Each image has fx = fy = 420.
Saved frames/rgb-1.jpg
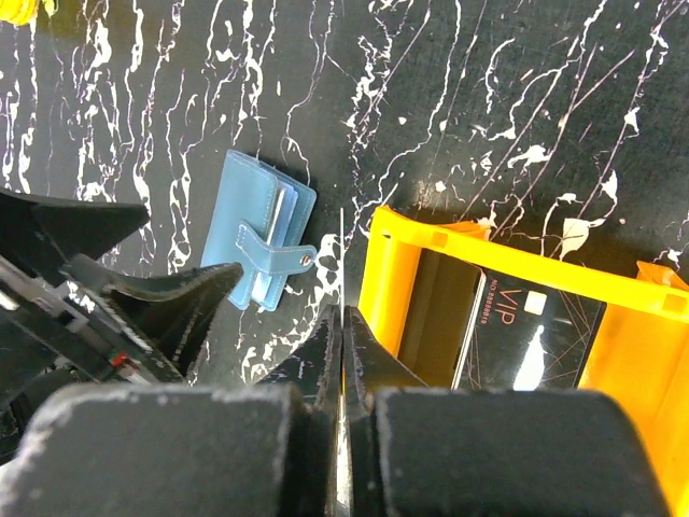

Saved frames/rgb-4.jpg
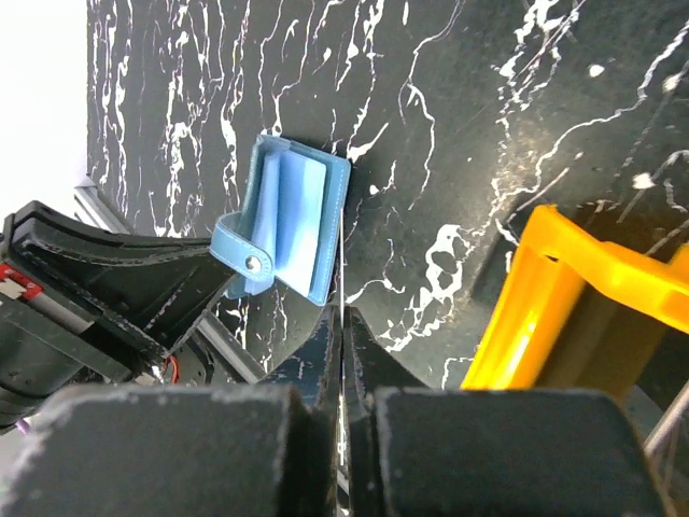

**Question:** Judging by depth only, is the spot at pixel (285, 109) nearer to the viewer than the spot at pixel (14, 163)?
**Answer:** Yes.

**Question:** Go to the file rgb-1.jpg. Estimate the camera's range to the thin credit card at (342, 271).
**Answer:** 30.1 cm.

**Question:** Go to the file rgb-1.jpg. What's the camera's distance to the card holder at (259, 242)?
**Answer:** 28.7 cm.

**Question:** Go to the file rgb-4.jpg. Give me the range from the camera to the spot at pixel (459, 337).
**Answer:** 23.4 cm.

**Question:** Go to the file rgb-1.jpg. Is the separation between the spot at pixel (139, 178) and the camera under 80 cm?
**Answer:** Yes.

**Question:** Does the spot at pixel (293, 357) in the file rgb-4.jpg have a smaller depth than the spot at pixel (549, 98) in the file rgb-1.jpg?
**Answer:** Yes.

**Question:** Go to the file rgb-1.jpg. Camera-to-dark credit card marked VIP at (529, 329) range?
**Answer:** 21.7 cm.

